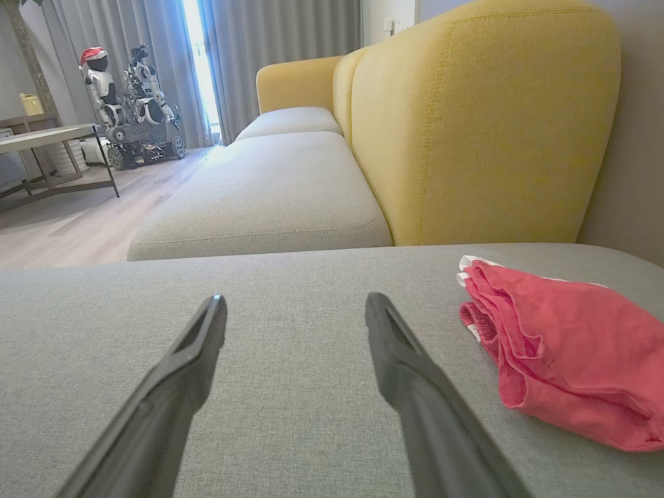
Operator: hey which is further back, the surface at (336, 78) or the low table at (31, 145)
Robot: The surface at (336, 78)
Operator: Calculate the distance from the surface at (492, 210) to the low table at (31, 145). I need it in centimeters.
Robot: 234 centimeters
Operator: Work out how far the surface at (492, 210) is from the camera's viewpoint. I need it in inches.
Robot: 24 inches
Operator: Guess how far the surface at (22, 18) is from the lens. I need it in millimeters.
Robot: 2548 millimeters
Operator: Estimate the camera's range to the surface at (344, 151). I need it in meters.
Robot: 1.24 meters
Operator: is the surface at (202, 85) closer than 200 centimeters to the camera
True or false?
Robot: False
